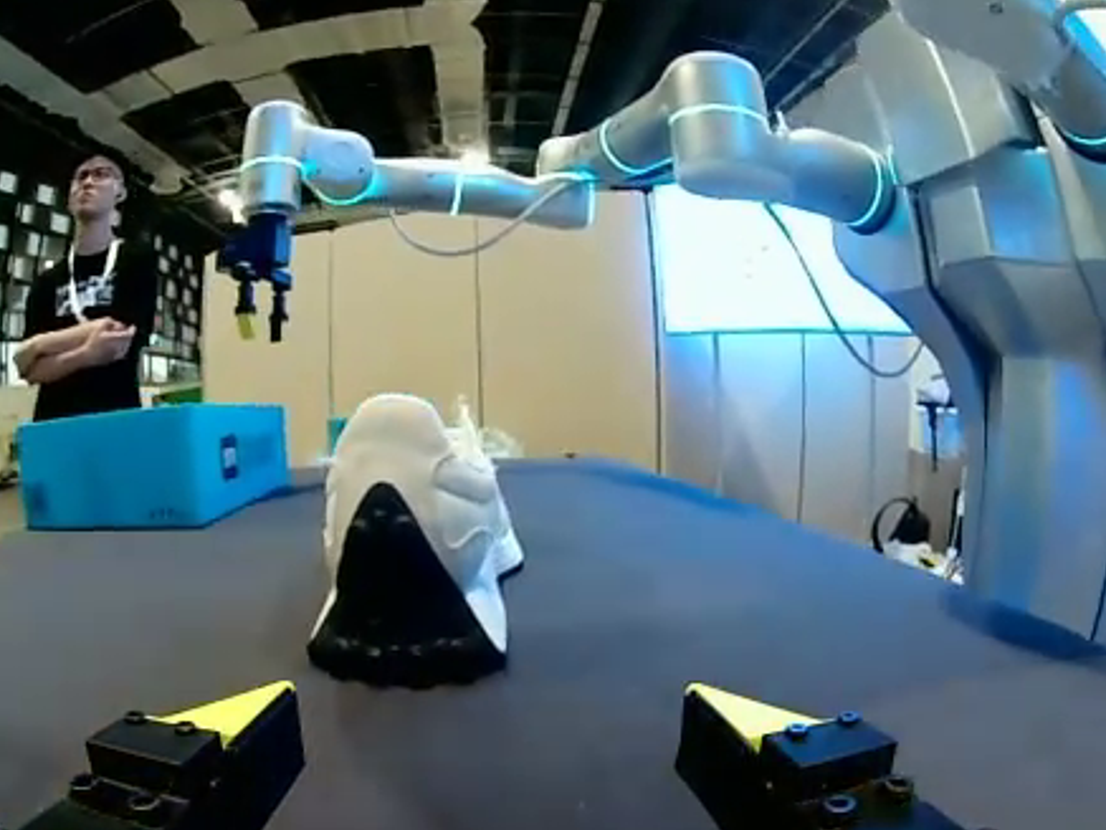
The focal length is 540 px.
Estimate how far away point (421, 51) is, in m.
3.66
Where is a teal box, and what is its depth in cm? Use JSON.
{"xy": [163, 466], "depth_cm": 52.3}
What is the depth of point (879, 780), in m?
0.06
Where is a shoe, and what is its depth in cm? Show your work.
Location: (423, 547)
Edges: (407, 684), (436, 413)
Span in the image = √((436 - 407)² + (684 - 413)²) = 273 px
True span ≈ 11.7 cm
Distance = focal length × true span / span in the image = 540 × 11.7 / 273 = 23.1 cm
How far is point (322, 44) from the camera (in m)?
3.03
